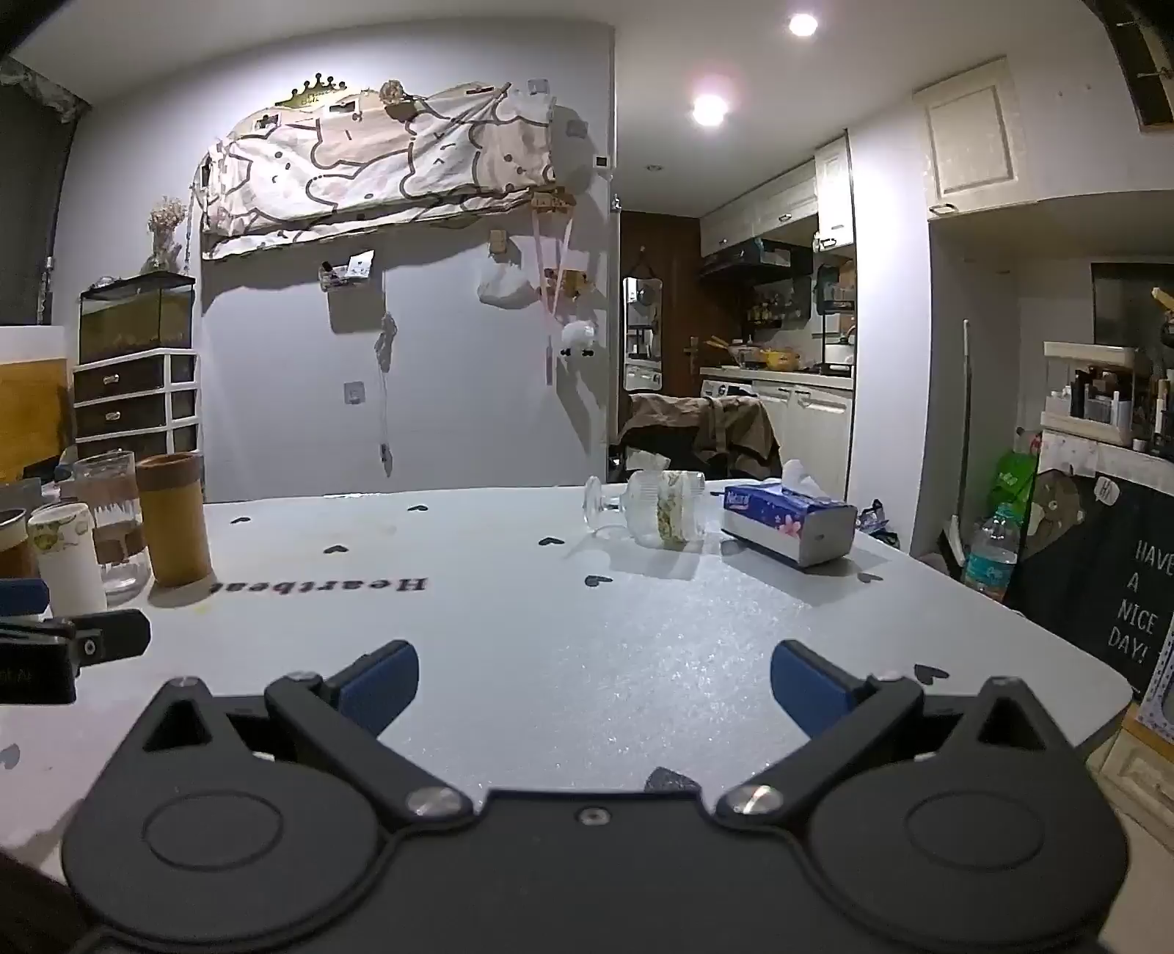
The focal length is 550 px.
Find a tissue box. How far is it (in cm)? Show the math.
Position in the image: (800, 528)
Endpoints: (778, 554), (796, 491)
Apparent span = √((796 - 778)² + (554 - 491)²) = 66 px
True span ≈ 6.3 cm
Depth = focal length × true span / apparent span = 550 × 6.3 / 66 = 52.5 cm
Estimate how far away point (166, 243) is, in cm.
97.1
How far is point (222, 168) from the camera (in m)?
0.991
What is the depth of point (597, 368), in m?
1.396
